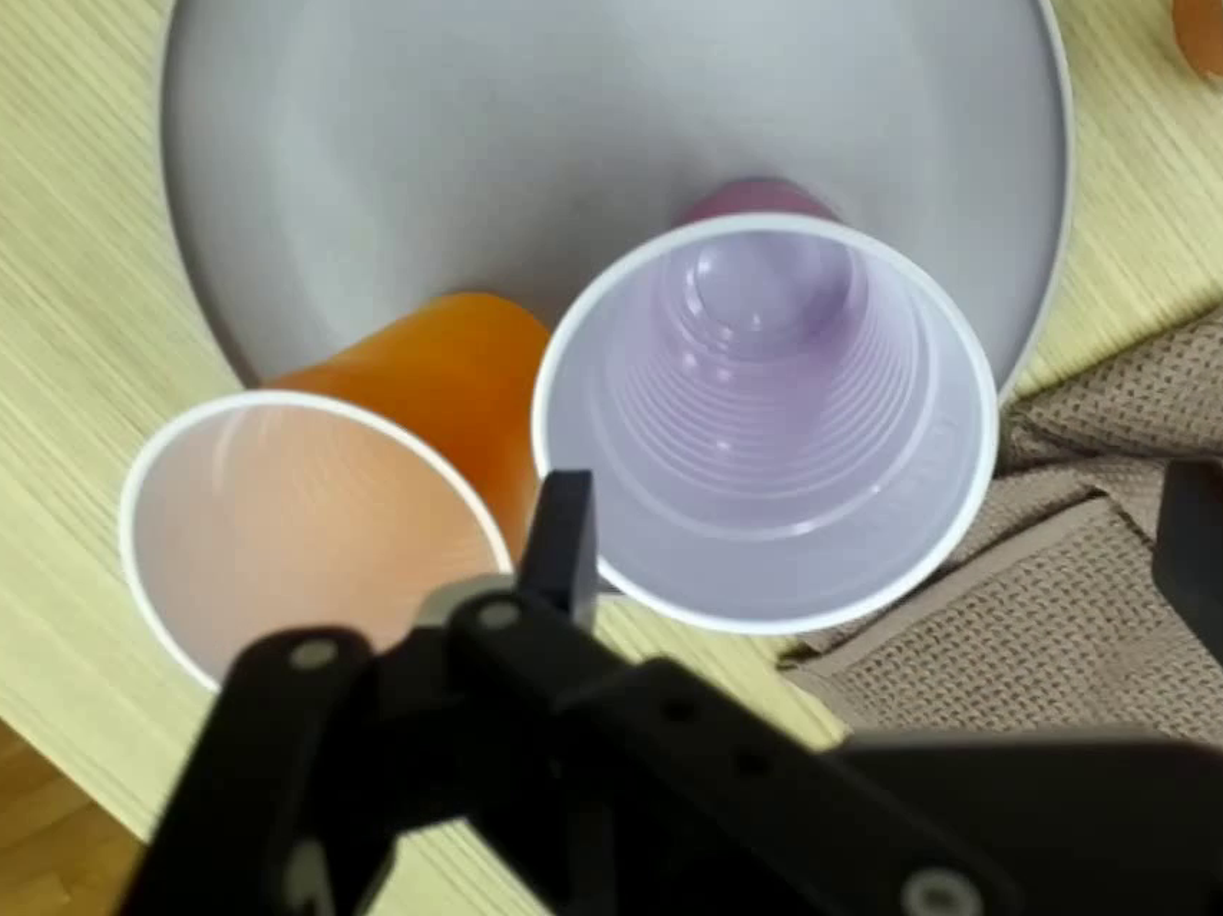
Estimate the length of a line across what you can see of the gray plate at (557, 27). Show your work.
True size ≈ 26.3 cm
Opposite edges: (159, 133), (1070, 134)
Size in pixels = √((1070 − 159)² + (134 − 133)²) = 911 px
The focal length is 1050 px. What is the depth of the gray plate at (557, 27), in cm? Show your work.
Distance = focal length × true size / size in pixels = 1050 × 26.3 / 911 = 30.3 cm
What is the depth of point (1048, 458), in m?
0.323
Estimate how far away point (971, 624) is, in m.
0.338
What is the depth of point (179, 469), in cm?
24.8
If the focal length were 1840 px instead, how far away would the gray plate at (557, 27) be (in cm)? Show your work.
Distance = focal length × true size / size in pixels = 1840 × 26.3 / 911 = 53.1 cm
